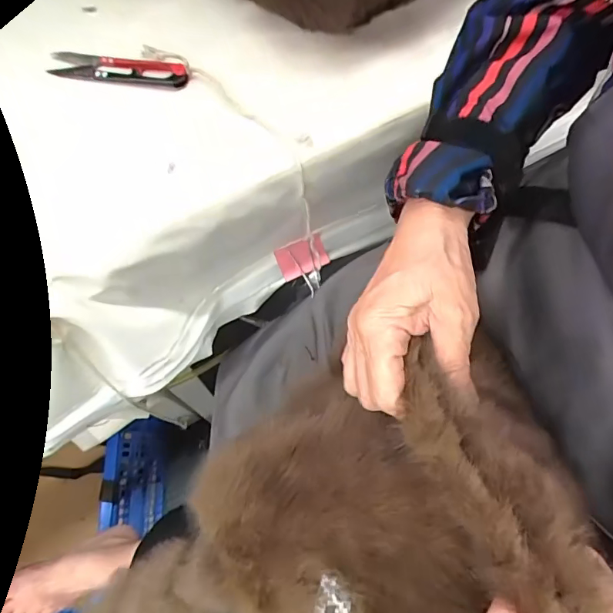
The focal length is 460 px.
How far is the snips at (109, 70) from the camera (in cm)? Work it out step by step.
Opposite edges: (49, 69), (189, 82)
Physical span ≈ 10.7 cm
Span in the image = sqrt((189 - 49)^2 + (82 - 69)^2) = 141 px
Distance = focal length * physical span / span in the image = 460 * 10.7 / 141 = 34.9 cm
